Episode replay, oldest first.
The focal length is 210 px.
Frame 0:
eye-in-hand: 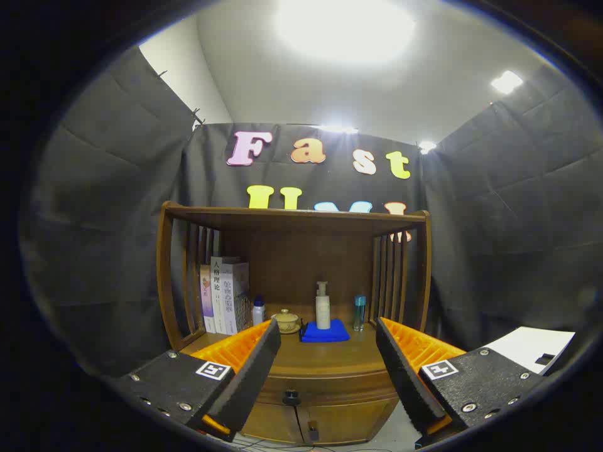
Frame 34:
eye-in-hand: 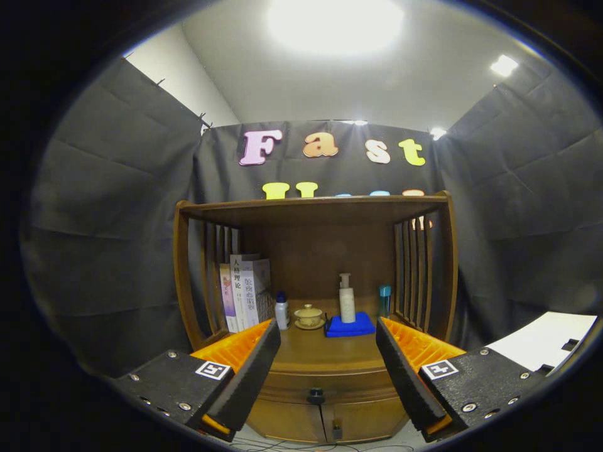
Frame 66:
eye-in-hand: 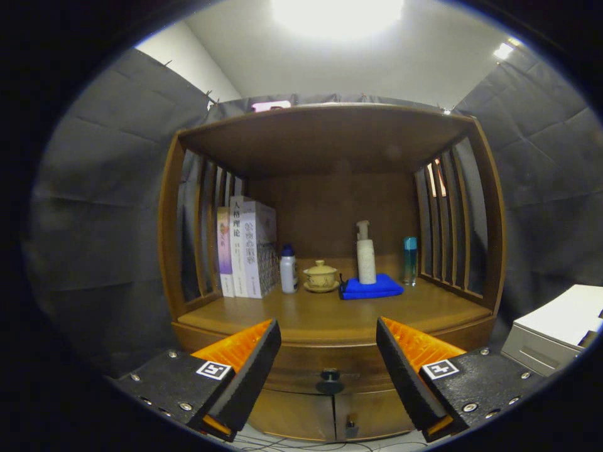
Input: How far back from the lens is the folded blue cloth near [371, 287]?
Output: 426 millimeters
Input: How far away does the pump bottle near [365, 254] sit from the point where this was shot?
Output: 498 millimeters
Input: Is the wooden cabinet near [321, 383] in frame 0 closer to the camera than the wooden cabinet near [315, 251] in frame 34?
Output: Yes
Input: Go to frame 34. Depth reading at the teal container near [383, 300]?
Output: 554 millimeters
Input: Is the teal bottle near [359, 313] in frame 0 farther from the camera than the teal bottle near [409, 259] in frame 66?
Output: Yes
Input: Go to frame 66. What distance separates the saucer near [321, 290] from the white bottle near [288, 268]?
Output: 101 millimeters
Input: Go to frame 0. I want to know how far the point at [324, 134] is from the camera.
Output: 1158 millimeters
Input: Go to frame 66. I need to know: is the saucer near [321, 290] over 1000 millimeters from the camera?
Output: No
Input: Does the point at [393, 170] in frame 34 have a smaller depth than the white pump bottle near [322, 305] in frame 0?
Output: No
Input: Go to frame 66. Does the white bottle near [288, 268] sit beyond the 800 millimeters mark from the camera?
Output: No
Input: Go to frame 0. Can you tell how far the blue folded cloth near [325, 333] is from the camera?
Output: 532 millimeters
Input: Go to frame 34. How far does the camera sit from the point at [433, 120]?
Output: 1894 millimeters
